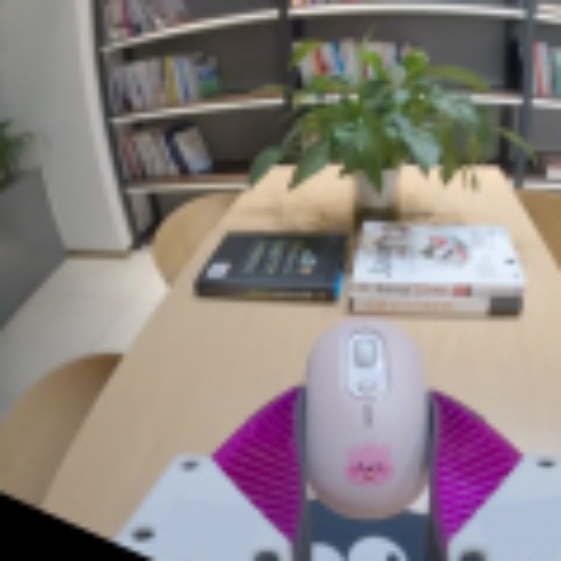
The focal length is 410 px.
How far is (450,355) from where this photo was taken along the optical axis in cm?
51.8

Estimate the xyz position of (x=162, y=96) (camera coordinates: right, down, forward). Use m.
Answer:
(-0.699, -0.991, 2.084)

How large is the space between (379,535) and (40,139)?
2743 millimetres

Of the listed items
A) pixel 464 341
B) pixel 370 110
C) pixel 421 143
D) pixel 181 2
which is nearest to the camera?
pixel 464 341

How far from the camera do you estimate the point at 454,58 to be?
175.6cm

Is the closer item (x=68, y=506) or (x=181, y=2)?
(x=68, y=506)

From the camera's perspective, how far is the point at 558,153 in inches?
74.19

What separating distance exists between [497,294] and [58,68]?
2463 mm

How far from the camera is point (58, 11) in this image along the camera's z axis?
1.70 metres

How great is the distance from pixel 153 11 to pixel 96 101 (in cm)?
59.5

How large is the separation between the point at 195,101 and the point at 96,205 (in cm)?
90.9

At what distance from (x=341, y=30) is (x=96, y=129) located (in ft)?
4.83

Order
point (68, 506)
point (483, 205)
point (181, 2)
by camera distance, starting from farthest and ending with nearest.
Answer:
point (181, 2)
point (483, 205)
point (68, 506)

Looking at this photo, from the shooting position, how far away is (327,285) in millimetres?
645

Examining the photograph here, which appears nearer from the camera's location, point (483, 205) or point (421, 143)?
point (421, 143)

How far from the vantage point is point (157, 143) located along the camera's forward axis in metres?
2.27

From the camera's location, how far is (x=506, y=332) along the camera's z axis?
531mm

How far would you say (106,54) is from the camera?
6.481ft

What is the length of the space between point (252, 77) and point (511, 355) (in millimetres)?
2089

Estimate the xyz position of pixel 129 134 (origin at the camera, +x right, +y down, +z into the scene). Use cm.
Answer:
(-96.9, -86.0, 232.5)

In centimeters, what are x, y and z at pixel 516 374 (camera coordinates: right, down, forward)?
(29.9, 13.2, 46.6)

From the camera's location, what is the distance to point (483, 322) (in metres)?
0.56

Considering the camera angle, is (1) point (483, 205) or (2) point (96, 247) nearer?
(1) point (483, 205)
